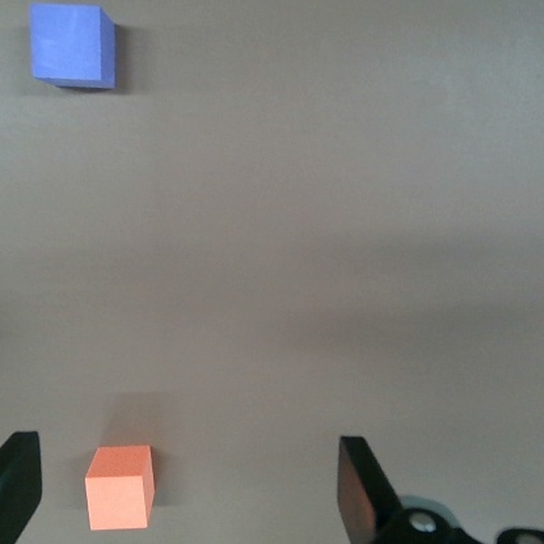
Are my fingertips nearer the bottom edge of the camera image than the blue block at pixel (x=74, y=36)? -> yes
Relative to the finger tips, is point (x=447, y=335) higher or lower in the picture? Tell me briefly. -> In the picture, point (x=447, y=335) appears higher than the finger tips.
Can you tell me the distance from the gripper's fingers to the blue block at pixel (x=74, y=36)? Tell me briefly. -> approx 0.382 meters
